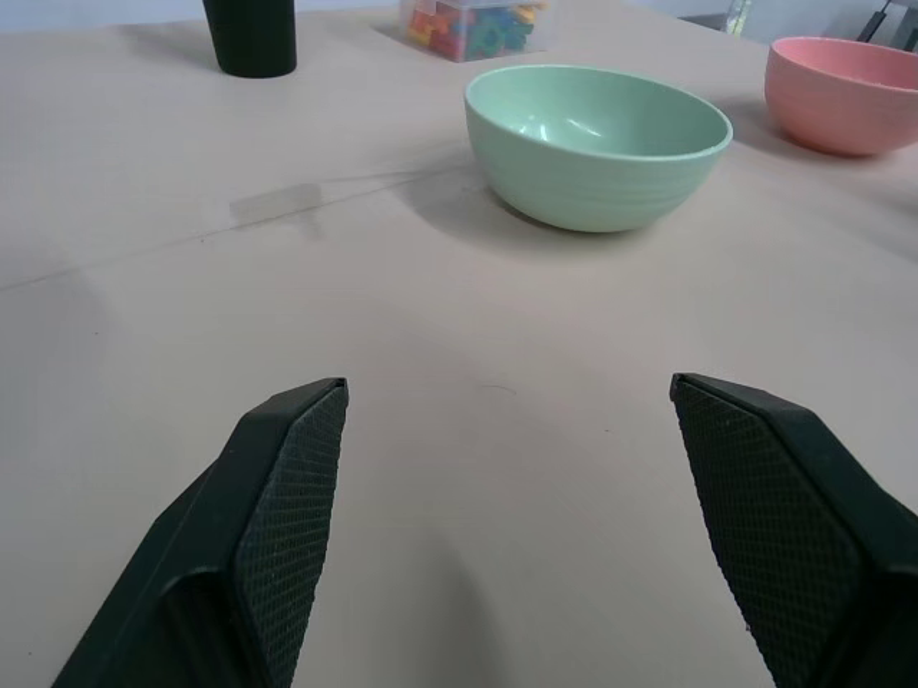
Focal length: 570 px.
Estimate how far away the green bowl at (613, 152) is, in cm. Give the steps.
Real size ≈ 11.5 cm
Opposite edges: (470, 134), (712, 166)
Size in pixels = sqrt((712 - 470)^2 + (166 - 134)^2) = 244 px
Distance from the camera = focal length * real size / size in pixels = 570 * 11.5 / 244 = 26.9 cm
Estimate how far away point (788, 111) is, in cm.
41.9
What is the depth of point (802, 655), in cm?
6.5
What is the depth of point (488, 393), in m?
0.215
